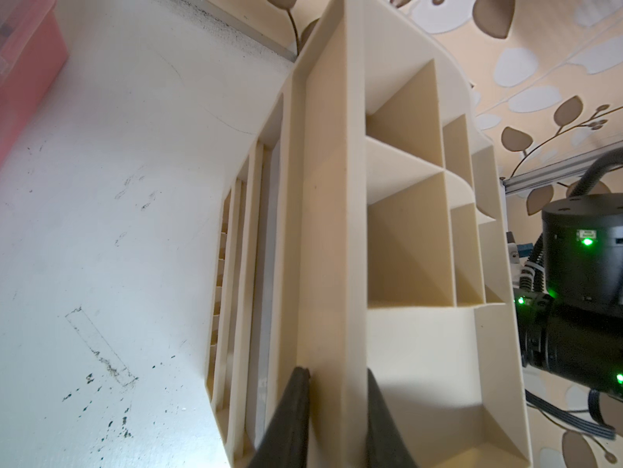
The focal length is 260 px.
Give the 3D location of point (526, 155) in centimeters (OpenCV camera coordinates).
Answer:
(53.5, -18.1, 60.2)

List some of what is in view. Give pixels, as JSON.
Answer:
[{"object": "organizer", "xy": [325, 203]}]

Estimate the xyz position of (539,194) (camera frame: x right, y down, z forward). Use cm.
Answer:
(62.0, -10.1, 65.6)

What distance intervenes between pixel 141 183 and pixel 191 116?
10.0 centimetres

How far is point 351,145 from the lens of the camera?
3.29 inches

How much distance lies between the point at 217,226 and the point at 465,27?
44.2 cm

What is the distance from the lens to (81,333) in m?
0.264

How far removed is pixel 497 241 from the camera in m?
0.176

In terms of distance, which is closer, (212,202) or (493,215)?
(493,215)

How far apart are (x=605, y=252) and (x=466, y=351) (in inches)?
4.13

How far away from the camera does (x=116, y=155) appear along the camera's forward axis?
0.983ft

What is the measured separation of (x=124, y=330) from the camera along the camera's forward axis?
0.911ft

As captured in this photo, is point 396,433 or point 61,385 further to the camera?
point 61,385

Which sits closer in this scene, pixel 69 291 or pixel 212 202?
pixel 69 291

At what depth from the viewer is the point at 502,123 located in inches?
20.42

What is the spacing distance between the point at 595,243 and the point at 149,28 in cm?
48.7

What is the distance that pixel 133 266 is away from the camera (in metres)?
0.290

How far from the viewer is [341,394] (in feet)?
0.230
